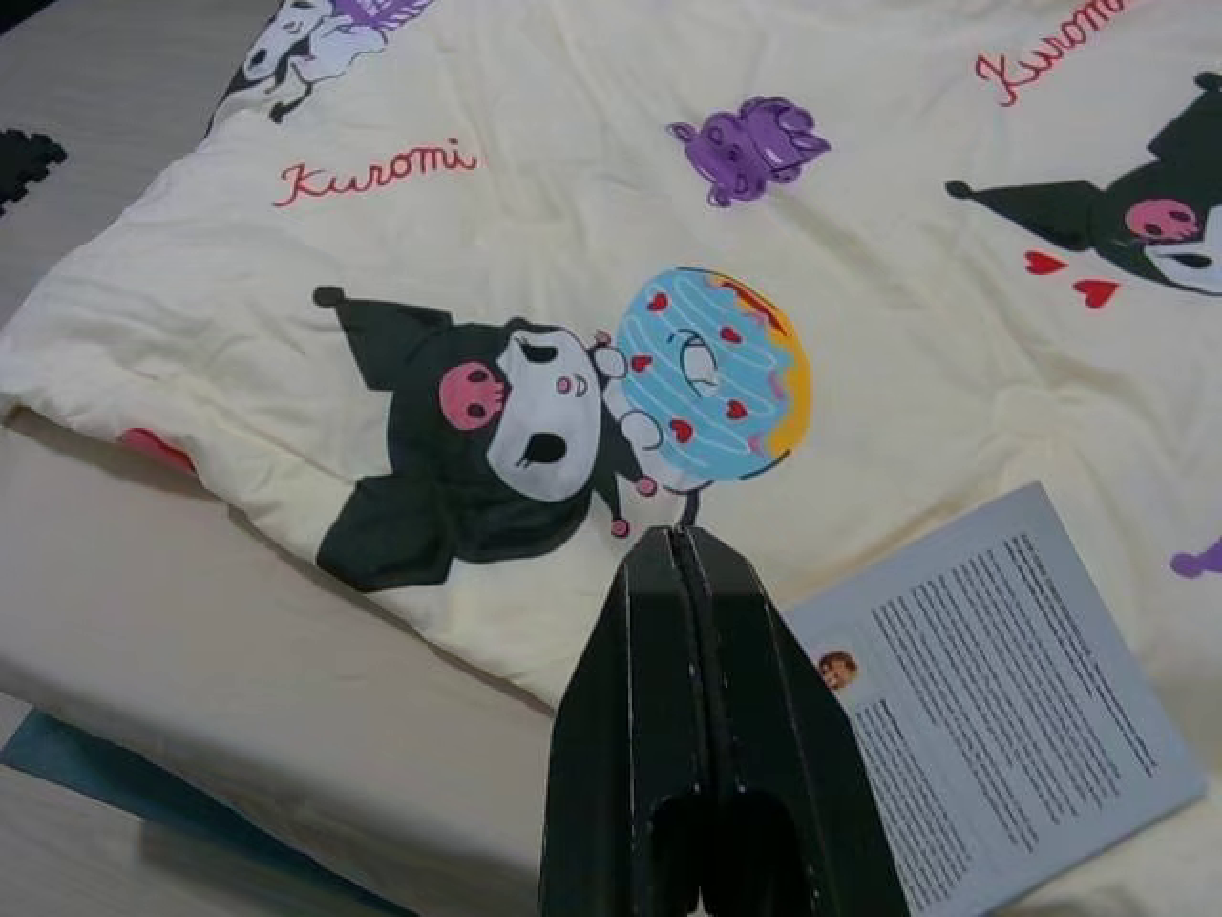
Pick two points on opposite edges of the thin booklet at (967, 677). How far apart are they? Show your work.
Actual span ~ 13.6 cm
Opposite edges: (900, 552), (1067, 866)
Span in the image = sqrt((1067 - 900)**2 + (866 - 552)**2) = 356 px
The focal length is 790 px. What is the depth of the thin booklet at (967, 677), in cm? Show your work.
Distance = focal length * actual span / span in the image = 790 * 13.6 / 356 = 30.2 cm
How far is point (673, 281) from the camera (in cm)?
46.9
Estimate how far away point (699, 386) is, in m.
0.427
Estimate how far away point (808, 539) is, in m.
0.380
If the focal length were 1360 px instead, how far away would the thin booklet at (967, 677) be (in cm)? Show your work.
Distance = focal length * actual span / span in the image = 1360 * 13.6 / 356 = 52.0 cm
